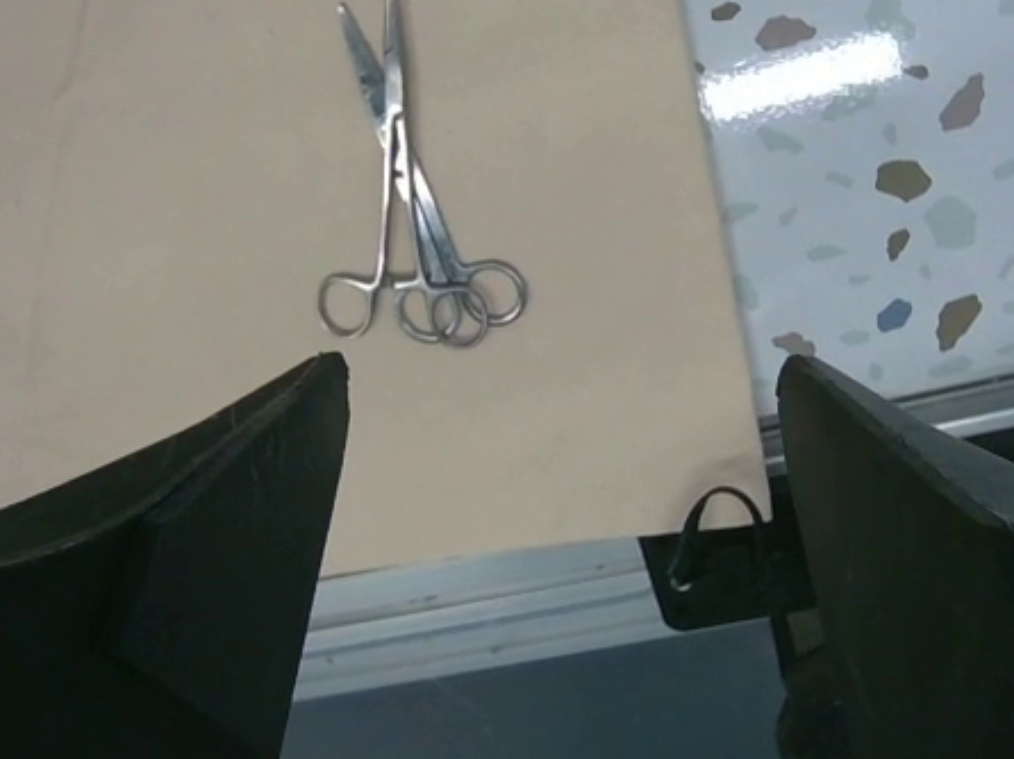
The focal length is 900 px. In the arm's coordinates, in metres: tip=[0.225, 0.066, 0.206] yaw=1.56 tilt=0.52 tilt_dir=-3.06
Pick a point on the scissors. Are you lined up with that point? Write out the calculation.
Scissors: pixel (458, 312)
Going straight down, the gripper lands at: (596, 132)
Gap right in the image ≈ -0.055 m
Gap up in the image ≈ -0.073 m
Image right, in the arm's axes = (cos(yaw), sin(yaw)) = (cos(1.56), sin(1.56)) = (0.011, 1.000)
Image up, in the arm's axes = (-sin(yaw), cos(yaw)) = (-1.000, 0.011)
Move = gap right × image right + gap up × image up = -0.055 × (0.011, 1.000) + (-0.073) × (-1.000, 0.011) = (0.072, -0.056) m
New position = tip + move = (0.225, 0.066) + (0.072, -0.056) = (0.297, 0.010) m
Length of the move = √(0.072² + (-0.056)²) = 0.091 m
Lined up (within 0.02 m)? 0.091 ≥ 0.02, so no
